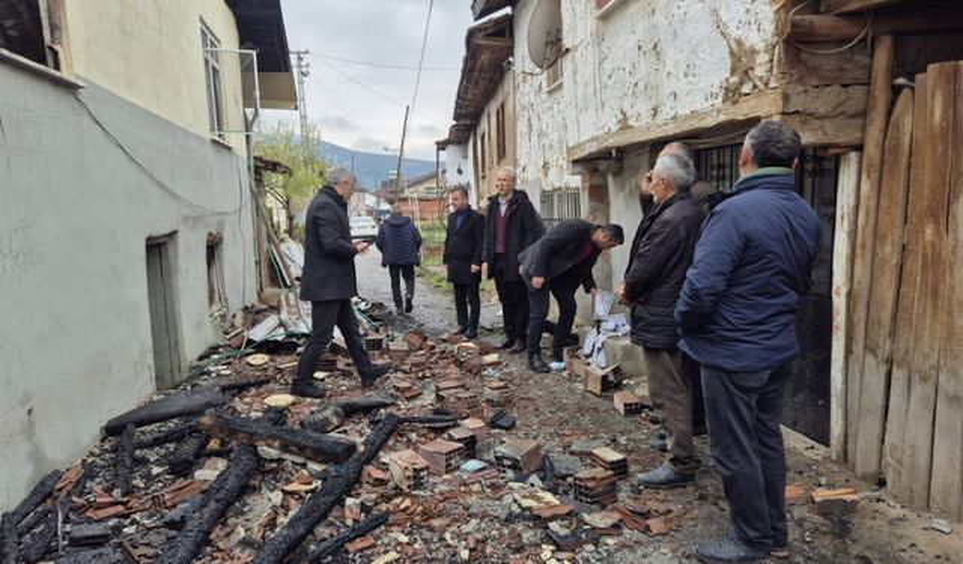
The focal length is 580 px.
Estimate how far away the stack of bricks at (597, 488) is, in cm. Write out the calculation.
Edges: (572, 485), (617, 485)
Physical size ~ 27.1 cm
Size in pixels = 617 - 572 = 45 px
Depth = focal length * physical size / size in pixels = 580 * 27.1 / 45 = 349.3 cm
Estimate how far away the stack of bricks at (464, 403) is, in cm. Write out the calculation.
Edges: (445, 403), (482, 403)
Physical size ~ 33.0 cm
Size in pixels = 482 - 445 = 37 px
Depth = focal length * physical size / size in pixels = 580 * 33.0 / 37 = 517.3 cm
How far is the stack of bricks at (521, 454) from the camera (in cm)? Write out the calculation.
Edges: (494, 456), (543, 456)
Physical size ~ 33.1 cm
Size in pixels = 543 - 494 = 49 px
Depth = focal length * physical size / size in pixels = 580 * 33.1 / 49 = 391.8 cm
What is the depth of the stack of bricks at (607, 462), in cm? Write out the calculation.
Edges: (591, 449), (627, 475)
Physical size ~ 28.8 cm
Size in pixels = sqrt((627 - 591)**2 + (475 - 449)**2) = 44 px
Depth = focal length * physical size / size in pixels = 580 * 28.8 / 44 = 379.6 cm
